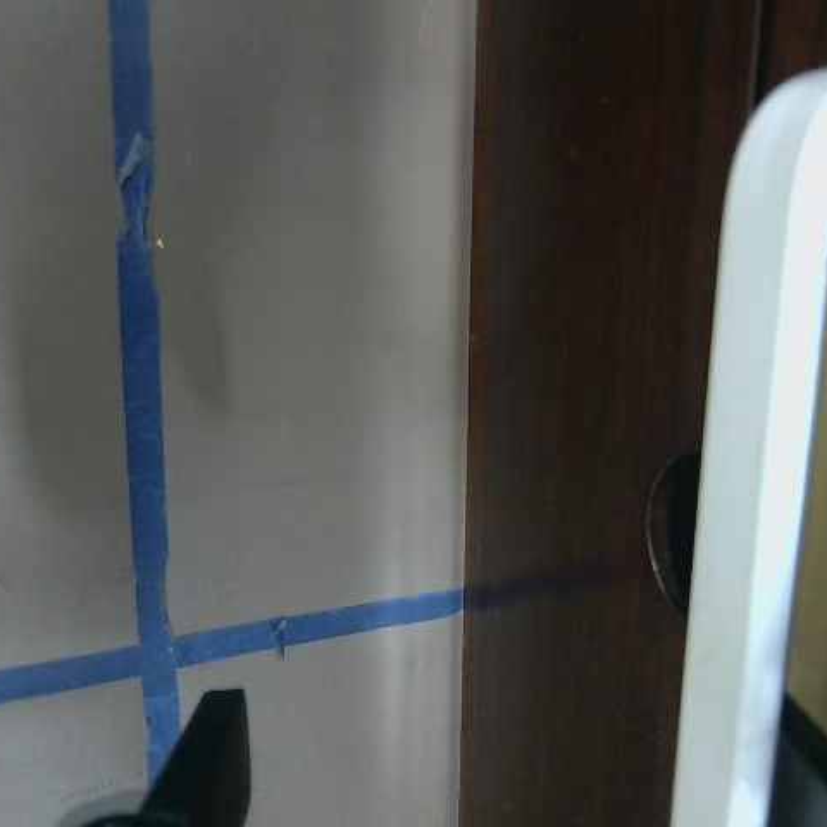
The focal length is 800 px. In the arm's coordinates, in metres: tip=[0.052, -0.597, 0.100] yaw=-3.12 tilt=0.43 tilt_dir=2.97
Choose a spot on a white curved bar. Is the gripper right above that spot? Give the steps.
White curved bar: pixel (764, 431)
Where the gripper would land: (326, 540)
Gap right in the picture: about 0.018 m
Gap up in the picture: about 0.063 m
Picture right, in the arm's axes = (cos(yaw), sin(yaw)) = (cos(-3.12), sin(-3.12)) = (-1.000, -0.022)
Picture up, in the arm's axes = (-sin(yaw), cos(yaw)) = (0.022, -1.000)
Move = gap right * picture right + gap up * picture up = 0.018 * (-1.000, -0.022) + 0.063 * (0.022, -1.000) = (-0.017, -0.063) m
New position = tip + move = (0.052, -0.597) + (-0.017, -0.063) = (0.035, -0.660) m
Length of the move = sqrt((-0.017)^2 + (-0.063)^2) = 0.065 m
Lined up (within 0.02 m)? 0.065 >= 0.02, so no
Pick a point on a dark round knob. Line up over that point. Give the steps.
Dark round knob: pixel (671, 534)
Where the gripper would land: (326, 540)
Gap right in the picture: about 0.047 m
Gap up in the picture: about 0.027 m
Picture right, in the arm's axes = (cos(yaw), sin(yaw)) = (cos(-3.12), sin(-3.12)) = (-1.000, -0.022)
Picture up, in the arm's axes = (-sin(yaw), cos(yaw)) = (0.022, -1.000)
Move = gap right * picture right + gap up * picture up = 0.047 * (-1.000, -0.022) + 0.027 * (0.022, -1.000) = (-0.046, -0.028) m
New position = tip + move = (0.052, -0.597) + (-0.046, -0.028) = (0.006, -0.625) m
Length of the move = sqrt((-0.046)^2 + (-0.028)^2) = 0.054 m
Lined up before moving (within 0.02 m)? 0.054 >= 0.02, so no
